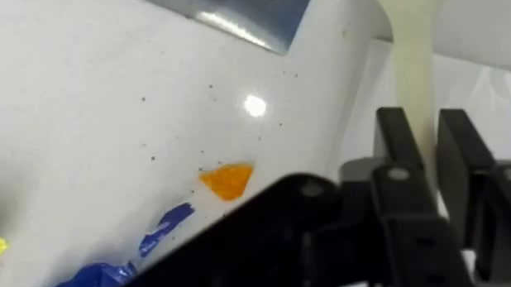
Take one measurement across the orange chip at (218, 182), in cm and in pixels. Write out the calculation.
Actual span ≈ 1.9 cm
Endpoints: (201, 182), (248, 182)
Apparent span = 248 - 201 = 47 px
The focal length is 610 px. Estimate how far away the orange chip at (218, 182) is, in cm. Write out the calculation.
Distance = focal length * actual span / apparent span = 610 * 1.9 / 47 = 24.7 cm
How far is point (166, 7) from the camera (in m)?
0.201
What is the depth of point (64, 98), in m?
0.195
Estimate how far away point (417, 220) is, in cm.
10.4
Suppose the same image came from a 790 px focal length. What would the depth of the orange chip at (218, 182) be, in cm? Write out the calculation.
Distance = focal length * actual span / apparent span = 790 * 1.9 / 47 = 31.9 cm
